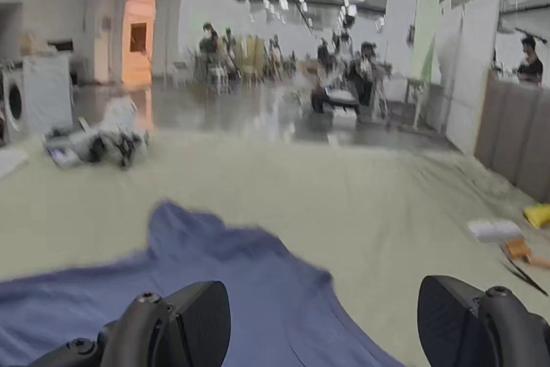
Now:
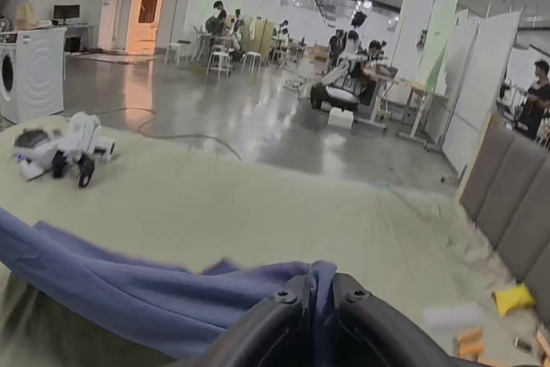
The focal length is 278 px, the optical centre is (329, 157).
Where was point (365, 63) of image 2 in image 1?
[359, 63]
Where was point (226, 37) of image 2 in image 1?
[220, 57]
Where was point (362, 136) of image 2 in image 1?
[367, 134]
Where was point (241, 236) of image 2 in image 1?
[291, 187]
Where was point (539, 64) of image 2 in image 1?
[526, 41]
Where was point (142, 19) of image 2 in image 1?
[134, 49]
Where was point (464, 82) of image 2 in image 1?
[457, 68]
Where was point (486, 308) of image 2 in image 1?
[522, 224]
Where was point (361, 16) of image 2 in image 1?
[350, 18]
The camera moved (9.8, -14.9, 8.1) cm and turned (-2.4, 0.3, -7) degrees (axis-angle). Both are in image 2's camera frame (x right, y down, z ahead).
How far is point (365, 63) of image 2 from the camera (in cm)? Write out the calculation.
Same point in image 1: (359, 63)
Lens distortion: small
Corrected for the turn = (359, 63) rotated by (2.4, -0.3, 7) degrees = (370, 54)
Parallax in y = 54 − 63 = -9 px, too small to triangulate
Depth ≈ 390.1 cm
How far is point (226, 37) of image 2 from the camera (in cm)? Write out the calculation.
Same point in image 1: (220, 57)
Lens distortion: too large to triangulate
Depth ≈ 551.6 cm
